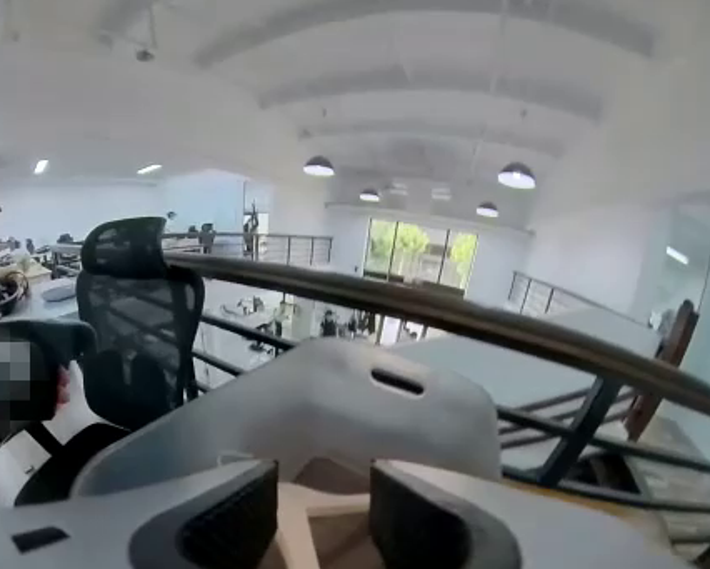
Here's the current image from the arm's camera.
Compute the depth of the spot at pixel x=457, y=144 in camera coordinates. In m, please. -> I'd say 4.81 m.
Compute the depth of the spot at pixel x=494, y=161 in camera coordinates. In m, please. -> I'd say 5.09 m.
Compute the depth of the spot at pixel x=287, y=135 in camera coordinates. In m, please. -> I'd say 5.35 m.
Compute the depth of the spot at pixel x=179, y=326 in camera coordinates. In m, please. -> I'd say 0.60 m.
